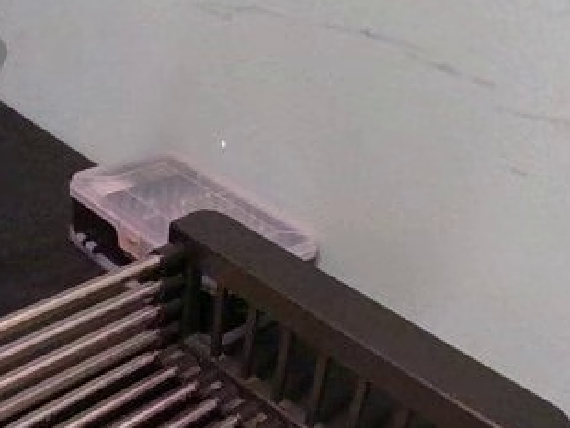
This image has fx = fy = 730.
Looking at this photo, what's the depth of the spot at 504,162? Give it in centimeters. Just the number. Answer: 35.7
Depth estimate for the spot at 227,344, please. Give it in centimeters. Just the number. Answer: 39.7
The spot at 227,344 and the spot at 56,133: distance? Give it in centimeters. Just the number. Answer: 36.5
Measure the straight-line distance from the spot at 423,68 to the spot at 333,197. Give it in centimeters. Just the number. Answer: 10.0
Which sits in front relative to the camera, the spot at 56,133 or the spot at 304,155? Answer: spot at 304,155
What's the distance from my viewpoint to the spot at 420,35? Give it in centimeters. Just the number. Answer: 37.5
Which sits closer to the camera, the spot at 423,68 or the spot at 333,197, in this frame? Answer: spot at 423,68
